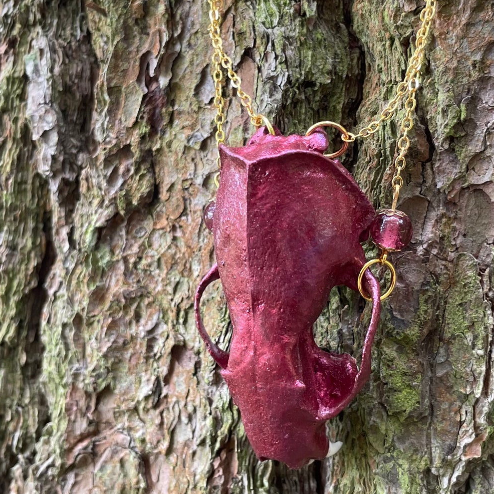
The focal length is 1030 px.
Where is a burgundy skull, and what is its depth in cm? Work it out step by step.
Position in the image: (288, 288)
Edges: (285, 138), (291, 465)
Size in pixels = √((291 - 285)² + (465 - 138)²) = 327 px
True size ≈ 6.3 cm
Distance = focal length · true size / size in pixels = 1030 · 6.3 / 327 = 19.8 cm
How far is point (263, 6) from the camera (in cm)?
22.7
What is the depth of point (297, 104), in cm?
22.6
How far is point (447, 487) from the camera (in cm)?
21.1
